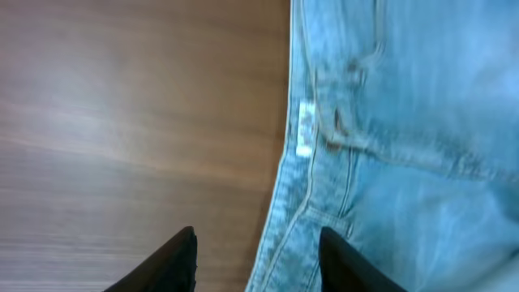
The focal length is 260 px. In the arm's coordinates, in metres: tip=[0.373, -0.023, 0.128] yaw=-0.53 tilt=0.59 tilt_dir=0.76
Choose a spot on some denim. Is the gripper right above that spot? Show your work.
Denim: at (404, 64)
Going straight down, the gripper lands at: (228, 201)
Error right in the picture ≈ 0.184 m
Error up in the picture ≈ 0.144 m
Picture right, in the arm's axes = (cos(yaw), sin(yaw)) = (cos(-0.53), sin(-0.53)) = (0.863, -0.506)
Picture up, in the arm's axes = (-sin(yaw), cos(yaw)) = (0.506, 0.863)
Move = error right × picture right + error up × picture up = 0.184 × (0.863, -0.506) + 0.144 × (0.506, 0.863) = (0.232, 0.031) m
Target = tip + move = (0.373, -0.023) + (0.232, 0.031) = (0.605, 0.008) m
Length of the move = √(0.232² + 0.031²) = 0.234 m
Lined up (within 0.02 m)? 0.234 ≥ 0.02, so no
